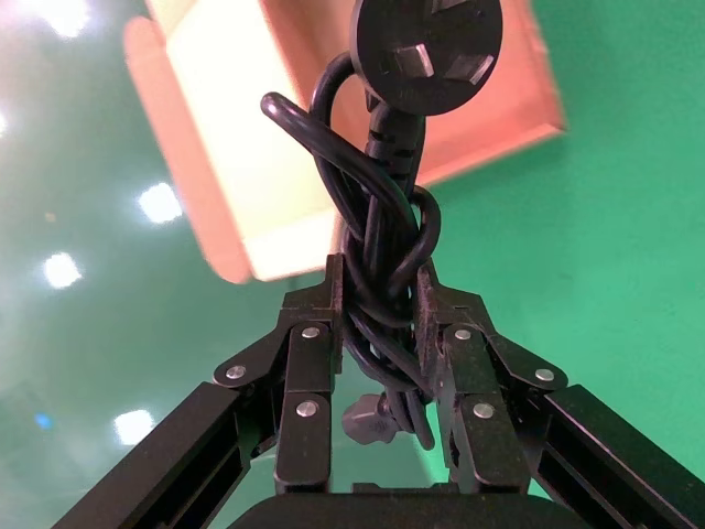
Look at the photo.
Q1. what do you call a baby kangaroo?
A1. a joey

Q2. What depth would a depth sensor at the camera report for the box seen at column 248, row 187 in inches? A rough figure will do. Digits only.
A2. 20

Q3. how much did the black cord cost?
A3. can't tell from the photo

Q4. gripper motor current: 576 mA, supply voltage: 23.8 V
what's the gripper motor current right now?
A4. the gripper motor current is 576 mA.

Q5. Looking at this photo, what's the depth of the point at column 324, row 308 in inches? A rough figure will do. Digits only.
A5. 5

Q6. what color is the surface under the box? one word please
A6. green

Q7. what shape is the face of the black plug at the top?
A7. round, like a disc

